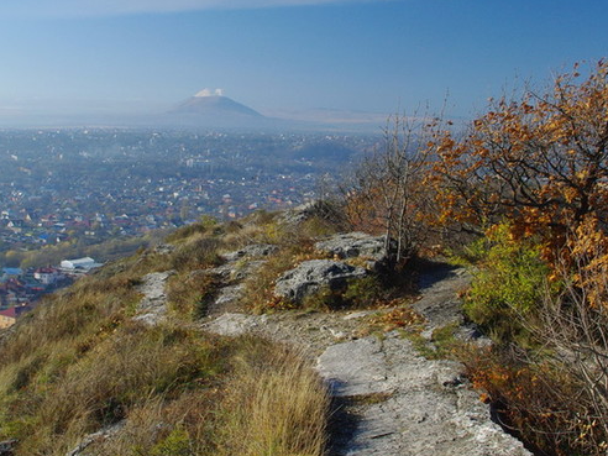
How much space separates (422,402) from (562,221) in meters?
3.47

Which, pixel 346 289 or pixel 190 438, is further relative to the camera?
pixel 346 289

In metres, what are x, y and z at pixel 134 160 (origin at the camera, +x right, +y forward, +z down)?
(-23.18, 73.52, -9.24)

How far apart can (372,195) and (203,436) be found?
10.6 metres

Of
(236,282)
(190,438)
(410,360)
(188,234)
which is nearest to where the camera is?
(190,438)

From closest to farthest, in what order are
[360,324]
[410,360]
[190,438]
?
[190,438], [410,360], [360,324]

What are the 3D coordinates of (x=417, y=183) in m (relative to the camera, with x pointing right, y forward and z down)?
(2.07, 10.73, -0.85)

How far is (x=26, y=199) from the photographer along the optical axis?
51557 mm

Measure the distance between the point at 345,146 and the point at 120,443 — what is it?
54.3 meters

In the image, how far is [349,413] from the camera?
17.9 ft

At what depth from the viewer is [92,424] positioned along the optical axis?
20.1ft

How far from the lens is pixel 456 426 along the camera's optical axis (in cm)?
495

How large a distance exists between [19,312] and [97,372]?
48.2 ft

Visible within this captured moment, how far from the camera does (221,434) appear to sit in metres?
4.68

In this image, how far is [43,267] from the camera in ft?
99.4

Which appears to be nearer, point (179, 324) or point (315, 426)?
point (315, 426)

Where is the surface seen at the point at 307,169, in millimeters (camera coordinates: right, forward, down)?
(181, 57415, -5999)

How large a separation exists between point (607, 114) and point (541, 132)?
27.8 inches

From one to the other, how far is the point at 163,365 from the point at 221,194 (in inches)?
1793

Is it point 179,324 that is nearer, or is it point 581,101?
point 581,101

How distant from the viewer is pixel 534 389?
5.33m

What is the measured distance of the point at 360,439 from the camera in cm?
493

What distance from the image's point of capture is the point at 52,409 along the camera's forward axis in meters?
6.50
